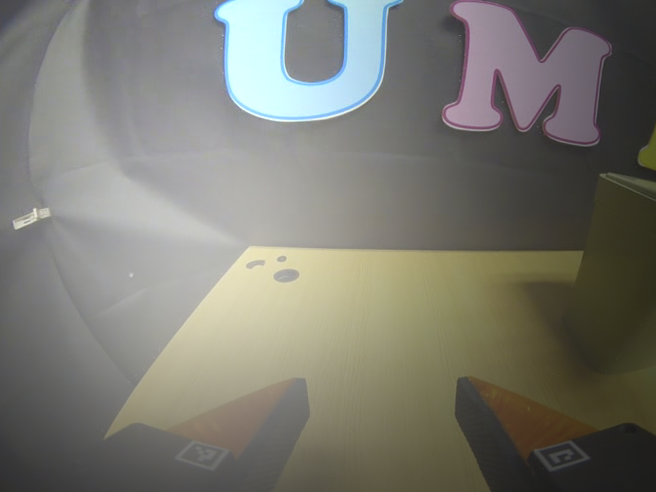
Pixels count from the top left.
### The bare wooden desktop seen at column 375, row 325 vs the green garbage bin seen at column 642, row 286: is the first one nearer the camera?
No.

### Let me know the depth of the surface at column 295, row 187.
Approx. 61.7 cm.

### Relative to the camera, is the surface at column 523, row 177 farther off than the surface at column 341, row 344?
Yes.

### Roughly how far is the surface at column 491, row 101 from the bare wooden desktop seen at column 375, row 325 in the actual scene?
Approx. 49.1 cm.

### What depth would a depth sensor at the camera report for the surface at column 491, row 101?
Approx. 44.6 cm.

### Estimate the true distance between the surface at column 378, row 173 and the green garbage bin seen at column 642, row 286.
Approx. 49.5 cm.

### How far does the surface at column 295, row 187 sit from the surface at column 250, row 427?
Approx. 55.8 cm.

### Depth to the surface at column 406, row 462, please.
Approx. 24.2 cm.

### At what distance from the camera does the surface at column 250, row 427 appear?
Approx. 10.5 cm.

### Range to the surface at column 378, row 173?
Approx. 57.5 cm.

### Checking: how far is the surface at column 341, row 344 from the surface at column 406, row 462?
Approx. 22.4 cm.

